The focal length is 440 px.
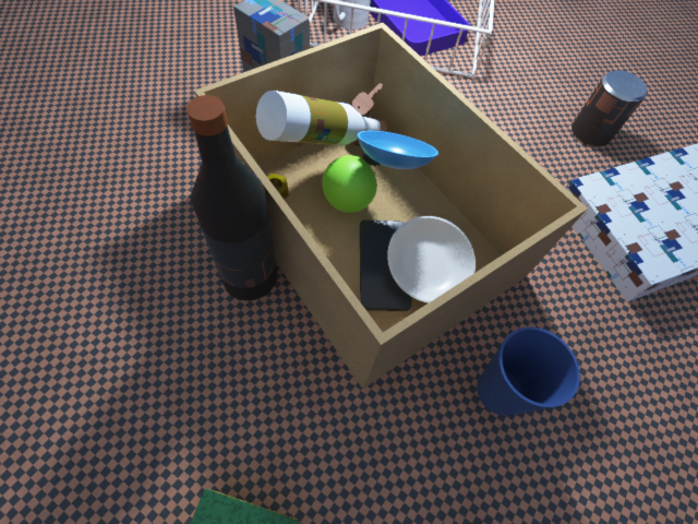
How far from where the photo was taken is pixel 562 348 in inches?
19.37

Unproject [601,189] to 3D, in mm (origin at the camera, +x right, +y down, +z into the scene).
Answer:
(388, -111, 682)

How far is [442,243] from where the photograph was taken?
2.140 feet

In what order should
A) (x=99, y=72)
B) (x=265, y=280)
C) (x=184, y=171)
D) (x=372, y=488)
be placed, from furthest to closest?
(x=99, y=72), (x=184, y=171), (x=265, y=280), (x=372, y=488)

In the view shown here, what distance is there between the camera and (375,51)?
2.255 feet

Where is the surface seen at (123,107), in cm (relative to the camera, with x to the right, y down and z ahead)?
(-39.1, -26.8, 77.1)

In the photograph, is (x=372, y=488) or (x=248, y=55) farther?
(x=248, y=55)

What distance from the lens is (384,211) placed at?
27.48 inches

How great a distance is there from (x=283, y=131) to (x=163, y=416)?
37.3cm

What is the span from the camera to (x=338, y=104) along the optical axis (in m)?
0.62

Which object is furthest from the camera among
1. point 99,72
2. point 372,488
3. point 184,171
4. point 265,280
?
point 99,72

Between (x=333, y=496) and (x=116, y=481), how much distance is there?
241 mm

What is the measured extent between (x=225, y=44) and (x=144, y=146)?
0.964 feet

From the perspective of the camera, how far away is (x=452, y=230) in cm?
64.4

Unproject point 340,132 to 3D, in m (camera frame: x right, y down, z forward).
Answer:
(-0.011, -0.181, 0.623)

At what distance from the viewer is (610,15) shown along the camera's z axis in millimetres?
1022

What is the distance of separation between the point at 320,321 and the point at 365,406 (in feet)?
0.40

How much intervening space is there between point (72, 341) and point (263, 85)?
418 millimetres

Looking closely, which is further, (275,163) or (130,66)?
(130,66)

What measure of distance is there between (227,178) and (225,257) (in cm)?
11.8

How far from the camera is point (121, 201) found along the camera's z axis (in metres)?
0.68

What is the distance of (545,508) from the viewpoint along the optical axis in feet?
1.67
